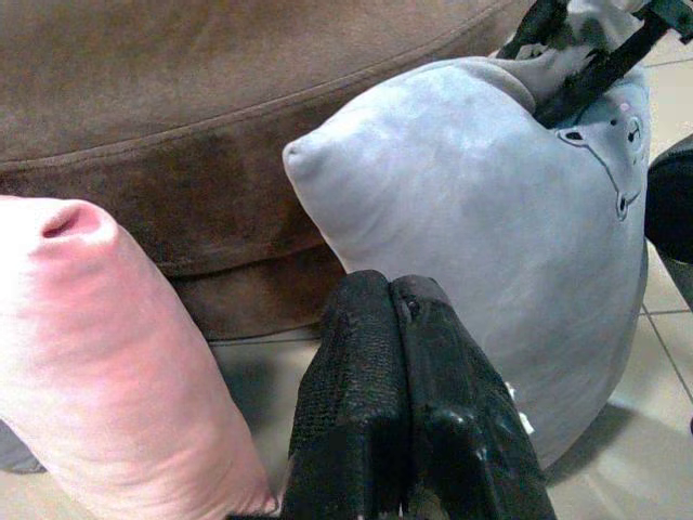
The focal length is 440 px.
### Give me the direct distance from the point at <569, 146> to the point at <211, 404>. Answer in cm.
32.1

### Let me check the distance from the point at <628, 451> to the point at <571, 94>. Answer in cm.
38.0

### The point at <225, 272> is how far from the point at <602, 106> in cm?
35.2

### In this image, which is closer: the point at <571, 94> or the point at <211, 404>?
point at <571, 94>

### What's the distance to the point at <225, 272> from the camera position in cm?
44.9

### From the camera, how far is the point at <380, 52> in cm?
32.2

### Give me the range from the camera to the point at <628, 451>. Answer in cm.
44.8

